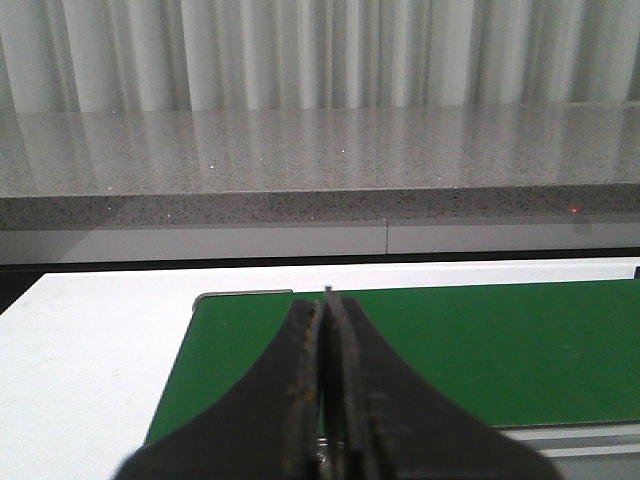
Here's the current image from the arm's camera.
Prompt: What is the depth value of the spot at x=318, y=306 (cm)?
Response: 11.3 cm

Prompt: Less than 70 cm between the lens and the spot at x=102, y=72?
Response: No

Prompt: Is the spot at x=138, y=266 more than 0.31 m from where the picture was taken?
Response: Yes

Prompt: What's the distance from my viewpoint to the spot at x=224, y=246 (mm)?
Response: 594 mm

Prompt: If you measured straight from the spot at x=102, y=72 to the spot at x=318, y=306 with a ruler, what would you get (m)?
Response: 1.077 m

